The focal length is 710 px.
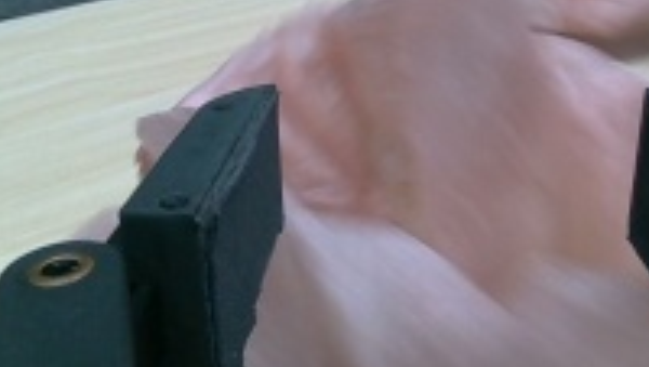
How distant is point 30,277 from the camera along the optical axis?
7.0 cm

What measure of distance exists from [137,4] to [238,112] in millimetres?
431

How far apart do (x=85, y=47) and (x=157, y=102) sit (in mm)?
75

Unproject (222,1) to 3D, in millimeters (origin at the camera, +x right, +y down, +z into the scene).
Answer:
(-72, -131, 505)

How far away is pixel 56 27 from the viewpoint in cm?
47.1

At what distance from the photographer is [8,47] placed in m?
0.452

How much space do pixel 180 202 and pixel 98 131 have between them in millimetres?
342

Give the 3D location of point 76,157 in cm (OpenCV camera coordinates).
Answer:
(-12.8, -1.5, 38.3)

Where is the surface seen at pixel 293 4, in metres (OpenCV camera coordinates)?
(-0.022, -0.129, 0.505)

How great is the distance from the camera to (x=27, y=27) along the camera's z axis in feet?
1.539

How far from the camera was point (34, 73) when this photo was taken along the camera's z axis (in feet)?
1.428

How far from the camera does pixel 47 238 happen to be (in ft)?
1.126

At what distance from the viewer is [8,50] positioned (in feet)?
1.478

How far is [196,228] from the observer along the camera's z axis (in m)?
0.073

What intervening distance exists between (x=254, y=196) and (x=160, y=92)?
0.351 m

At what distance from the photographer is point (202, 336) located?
0.250ft
